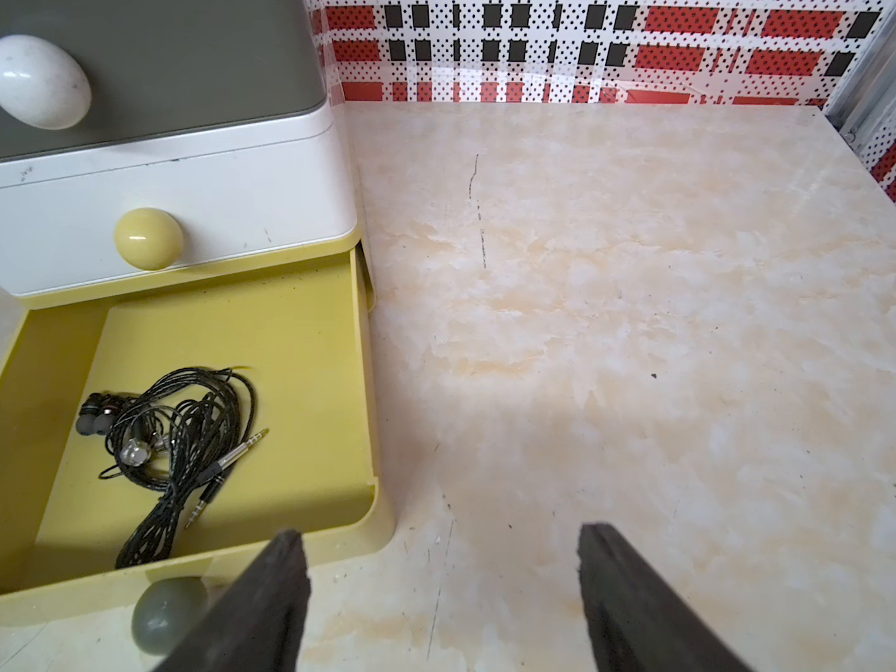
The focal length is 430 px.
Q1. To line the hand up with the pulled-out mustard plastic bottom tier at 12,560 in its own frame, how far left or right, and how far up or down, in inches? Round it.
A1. 9 in left, 5 in down

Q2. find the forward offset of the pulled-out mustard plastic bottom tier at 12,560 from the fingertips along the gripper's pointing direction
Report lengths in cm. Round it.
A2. approximately 8 cm

